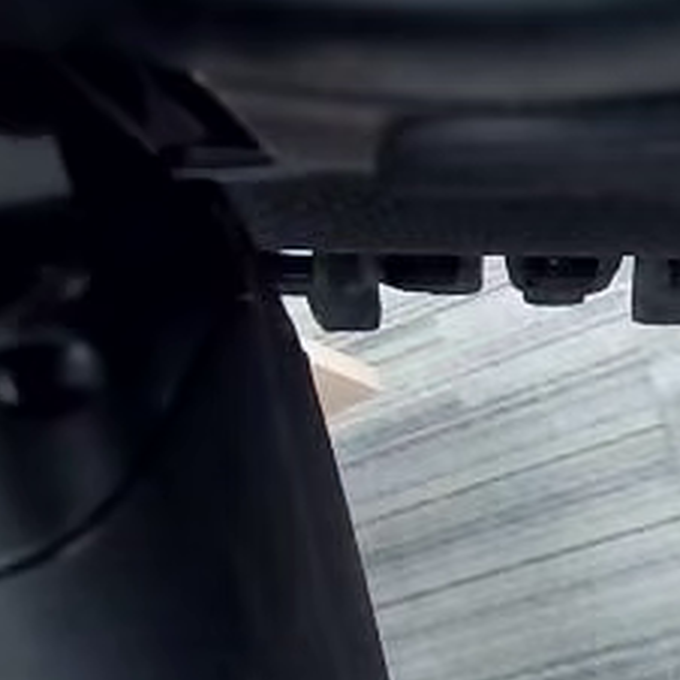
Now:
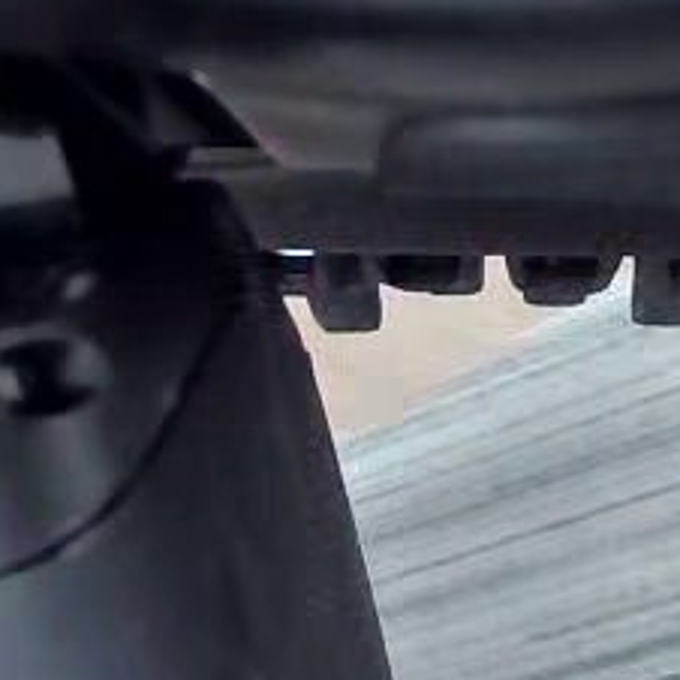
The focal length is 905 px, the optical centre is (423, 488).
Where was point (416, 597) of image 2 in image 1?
out of view
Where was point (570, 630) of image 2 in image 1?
out of view
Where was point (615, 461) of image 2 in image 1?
hidden
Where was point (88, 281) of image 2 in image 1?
on the gripper
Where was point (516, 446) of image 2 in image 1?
hidden
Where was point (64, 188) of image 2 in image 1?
on the gripper
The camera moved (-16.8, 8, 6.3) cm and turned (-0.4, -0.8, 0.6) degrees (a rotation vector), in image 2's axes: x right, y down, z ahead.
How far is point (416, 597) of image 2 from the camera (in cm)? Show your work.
Match in image 1: out of view, so can't triangulate
Depth ≈ 65.4 cm
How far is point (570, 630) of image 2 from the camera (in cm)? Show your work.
Match in image 1: out of view, so can't triangulate
Depth ≈ 61.3 cm
